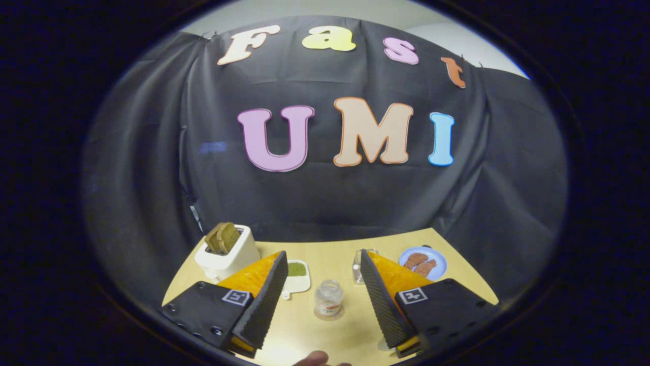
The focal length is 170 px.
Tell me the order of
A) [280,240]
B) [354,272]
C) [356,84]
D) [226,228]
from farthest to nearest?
[280,240], [356,84], [354,272], [226,228]

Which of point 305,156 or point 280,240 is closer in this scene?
point 305,156

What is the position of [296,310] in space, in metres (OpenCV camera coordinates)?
(-0.093, 0.390, 0.340)

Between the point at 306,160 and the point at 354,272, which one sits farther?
the point at 306,160

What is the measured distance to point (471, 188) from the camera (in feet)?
2.675

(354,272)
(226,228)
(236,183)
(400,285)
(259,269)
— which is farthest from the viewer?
(236,183)

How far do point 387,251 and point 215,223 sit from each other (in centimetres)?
83.4

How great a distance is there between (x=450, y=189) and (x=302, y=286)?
0.972 metres

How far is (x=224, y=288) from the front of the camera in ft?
0.215

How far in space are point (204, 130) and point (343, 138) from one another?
0.618 meters

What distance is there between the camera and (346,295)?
408mm

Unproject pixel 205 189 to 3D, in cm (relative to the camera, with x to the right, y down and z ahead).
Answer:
(-58.2, 0.0, 62.9)

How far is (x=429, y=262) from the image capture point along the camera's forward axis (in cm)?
50.0

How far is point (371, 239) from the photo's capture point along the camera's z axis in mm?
693

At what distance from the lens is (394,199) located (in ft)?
2.659

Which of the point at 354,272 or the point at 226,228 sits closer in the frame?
the point at 226,228

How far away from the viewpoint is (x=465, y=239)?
33.70 inches

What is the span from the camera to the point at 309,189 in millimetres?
730

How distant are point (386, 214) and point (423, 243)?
270mm

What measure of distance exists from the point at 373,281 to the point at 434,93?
1037 mm

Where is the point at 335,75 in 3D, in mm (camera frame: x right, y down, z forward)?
(25, -545, 544)

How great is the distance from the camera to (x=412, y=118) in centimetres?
67.1

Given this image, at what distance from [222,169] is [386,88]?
0.848 metres
